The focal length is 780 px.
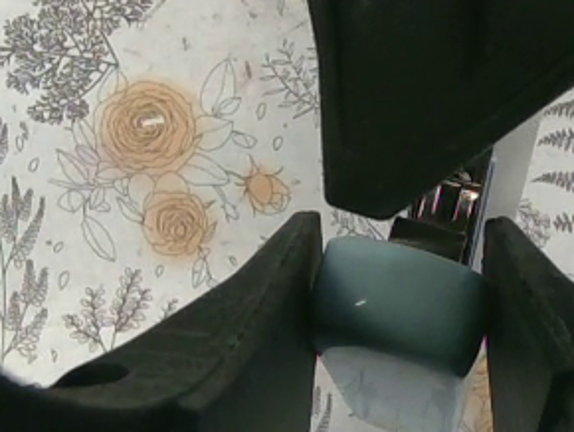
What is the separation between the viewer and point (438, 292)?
0.384ft

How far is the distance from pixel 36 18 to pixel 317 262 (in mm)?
243

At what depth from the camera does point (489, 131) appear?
0.107 meters

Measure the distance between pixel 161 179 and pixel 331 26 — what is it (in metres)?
0.230

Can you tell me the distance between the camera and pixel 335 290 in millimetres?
120

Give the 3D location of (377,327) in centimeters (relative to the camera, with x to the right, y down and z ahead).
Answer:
(1.4, 1.7, 11.8)

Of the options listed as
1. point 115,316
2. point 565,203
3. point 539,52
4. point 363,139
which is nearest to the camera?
point 539,52

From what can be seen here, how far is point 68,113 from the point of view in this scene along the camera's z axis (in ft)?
1.087

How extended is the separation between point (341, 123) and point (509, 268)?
34mm

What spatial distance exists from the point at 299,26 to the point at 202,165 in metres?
0.074

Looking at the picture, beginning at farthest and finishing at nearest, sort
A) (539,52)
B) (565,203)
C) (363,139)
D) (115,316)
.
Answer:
(565,203) → (115,316) → (363,139) → (539,52)

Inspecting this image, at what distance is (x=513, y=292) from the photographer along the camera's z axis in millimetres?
104

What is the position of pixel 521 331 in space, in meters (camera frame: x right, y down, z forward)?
(0.029, 0.015, 0.096)

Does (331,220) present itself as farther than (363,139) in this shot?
Yes

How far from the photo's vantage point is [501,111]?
0.105 meters

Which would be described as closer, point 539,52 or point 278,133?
point 539,52

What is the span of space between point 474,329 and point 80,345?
0.240 meters

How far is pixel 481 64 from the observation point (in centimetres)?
10.3

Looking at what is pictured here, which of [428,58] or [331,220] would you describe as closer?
[428,58]

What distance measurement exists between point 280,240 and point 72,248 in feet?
0.713

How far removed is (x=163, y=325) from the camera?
9.8 centimetres

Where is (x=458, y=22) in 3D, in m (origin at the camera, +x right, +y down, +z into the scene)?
(0.023, -0.026, 0.101)

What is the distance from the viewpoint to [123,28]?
0.334m
